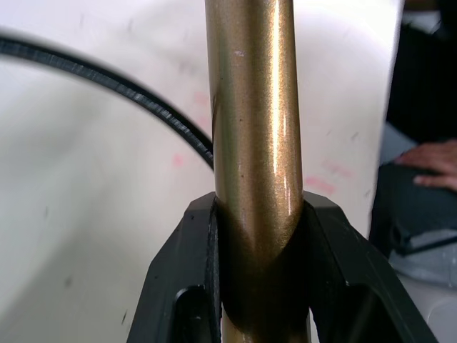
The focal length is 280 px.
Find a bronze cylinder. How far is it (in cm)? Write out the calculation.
Position in the image: (250, 32)
Edge pixels: (215, 172), (300, 168)
Size in the image = √((300 - 215)² + (172 - 168)²) = 85 px
Physical size ≈ 2.5 cm
Distance = focal length × physical size / size in the image = 280 × 2.5 / 85 = 8.2 cm
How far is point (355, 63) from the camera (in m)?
0.273
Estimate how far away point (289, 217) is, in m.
0.076
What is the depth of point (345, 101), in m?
0.240
